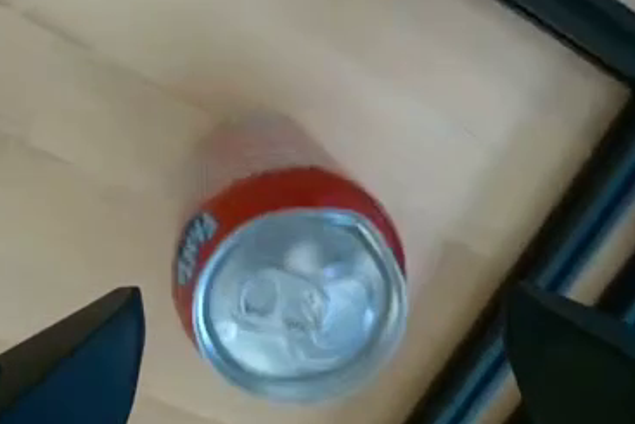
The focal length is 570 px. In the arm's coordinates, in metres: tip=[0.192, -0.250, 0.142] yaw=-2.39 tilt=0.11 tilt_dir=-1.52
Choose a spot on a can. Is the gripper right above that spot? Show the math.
Can: at (289, 267)
Spot straight below the gripper: (300, 268)
Offset right in the image: about -0.003 m
Offset up in the image: about 0.001 m
Image right, in the arm's axes = (cos(yaw), sin(yaw)) = (cos(-2.39), sin(-2.39)) = (-0.731, -0.683)
Image up, in the arm's axes = (-sin(yaw), cos(yaw)) = (0.683, -0.731)
Move = offset right * image right + offset up * image up = -0.003 * (-0.731, -0.683) + 0.001 * (0.683, -0.731) = (0.003, 0.001) m
Target = tip + move = (0.192, -0.250) + (0.003, 0.001) = (0.195, -0.249) m
Length of the move = sqrt(0.003^2 + 0.001^2) = 0.003 m
Lined up (within 0.02 m)? 0.003 < 0.02, so yes
